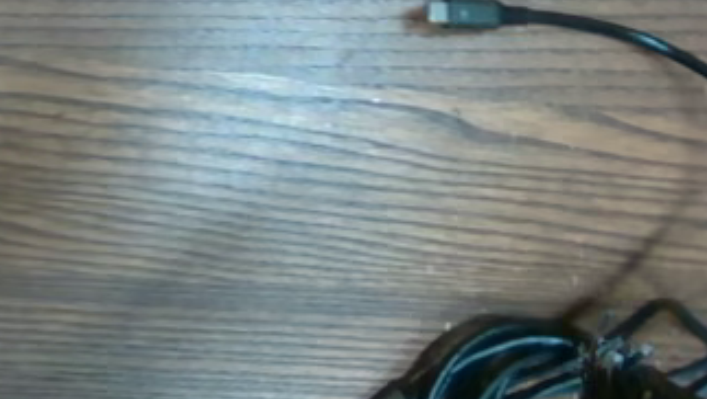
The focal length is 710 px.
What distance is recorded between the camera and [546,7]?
0.893ft

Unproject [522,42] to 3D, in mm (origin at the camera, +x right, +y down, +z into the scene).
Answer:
(61, -58, 271)

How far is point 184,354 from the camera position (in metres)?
0.247

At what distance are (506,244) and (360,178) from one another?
0.062 meters

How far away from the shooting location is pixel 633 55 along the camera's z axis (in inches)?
11.21

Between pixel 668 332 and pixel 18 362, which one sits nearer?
pixel 18 362

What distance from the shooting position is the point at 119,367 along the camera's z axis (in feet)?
0.789

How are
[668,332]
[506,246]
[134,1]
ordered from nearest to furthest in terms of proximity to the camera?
[134,1]
[506,246]
[668,332]

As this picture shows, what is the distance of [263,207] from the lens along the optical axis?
0.249 metres

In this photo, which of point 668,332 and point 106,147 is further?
point 668,332

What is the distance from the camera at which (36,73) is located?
222 mm

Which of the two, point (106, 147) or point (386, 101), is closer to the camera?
point (106, 147)

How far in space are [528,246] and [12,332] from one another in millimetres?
187

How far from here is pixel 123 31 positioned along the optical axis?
22.8 centimetres

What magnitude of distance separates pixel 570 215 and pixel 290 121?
0.114 meters

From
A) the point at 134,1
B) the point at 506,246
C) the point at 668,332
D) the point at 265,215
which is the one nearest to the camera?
the point at 134,1

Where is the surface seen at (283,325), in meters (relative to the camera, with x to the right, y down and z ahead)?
(-0.026, 0.044, 0.256)

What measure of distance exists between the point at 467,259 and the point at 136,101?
133mm

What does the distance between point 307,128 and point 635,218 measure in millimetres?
134

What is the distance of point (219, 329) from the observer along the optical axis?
0.249m

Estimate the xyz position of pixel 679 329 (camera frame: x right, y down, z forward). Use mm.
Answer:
(125, 50, 303)

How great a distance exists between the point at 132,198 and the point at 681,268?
21.3cm

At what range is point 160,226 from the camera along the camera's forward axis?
23.9 centimetres
